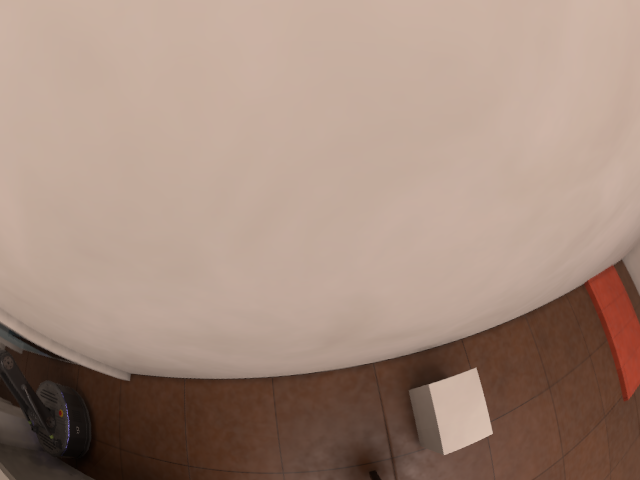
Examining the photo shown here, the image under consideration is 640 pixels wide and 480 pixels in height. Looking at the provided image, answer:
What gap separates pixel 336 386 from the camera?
106.5cm

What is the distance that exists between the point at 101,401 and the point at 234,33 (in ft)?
6.36

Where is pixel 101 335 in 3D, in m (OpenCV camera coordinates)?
(-0.648, 0.283, 0.516)

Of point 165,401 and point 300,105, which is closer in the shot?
point 300,105

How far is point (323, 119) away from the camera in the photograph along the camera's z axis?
177 millimetres

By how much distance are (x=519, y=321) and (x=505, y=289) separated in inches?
35.33

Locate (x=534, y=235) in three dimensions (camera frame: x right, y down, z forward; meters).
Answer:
(0.423, -0.009, 0.375)

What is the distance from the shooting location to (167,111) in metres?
0.15

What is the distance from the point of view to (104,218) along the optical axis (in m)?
0.21

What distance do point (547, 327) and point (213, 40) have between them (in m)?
1.90

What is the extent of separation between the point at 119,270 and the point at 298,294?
0.930ft

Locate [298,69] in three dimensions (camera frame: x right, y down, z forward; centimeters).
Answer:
(-1.4, -11.4, 14.3)

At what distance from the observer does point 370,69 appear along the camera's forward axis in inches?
5.80

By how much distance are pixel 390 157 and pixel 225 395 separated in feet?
4.29

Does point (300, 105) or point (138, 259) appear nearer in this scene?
point (300, 105)

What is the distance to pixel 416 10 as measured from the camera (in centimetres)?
11.1

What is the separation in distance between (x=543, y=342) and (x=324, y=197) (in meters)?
1.69

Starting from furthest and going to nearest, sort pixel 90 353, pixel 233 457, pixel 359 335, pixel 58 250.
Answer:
pixel 233 457 → pixel 90 353 → pixel 359 335 → pixel 58 250

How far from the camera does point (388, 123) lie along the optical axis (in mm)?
185

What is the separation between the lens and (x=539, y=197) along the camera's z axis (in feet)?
0.93

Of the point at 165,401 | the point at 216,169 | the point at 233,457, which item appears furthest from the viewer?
the point at 165,401

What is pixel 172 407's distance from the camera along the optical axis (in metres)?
0.98

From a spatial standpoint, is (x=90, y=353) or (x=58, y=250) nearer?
(x=58, y=250)
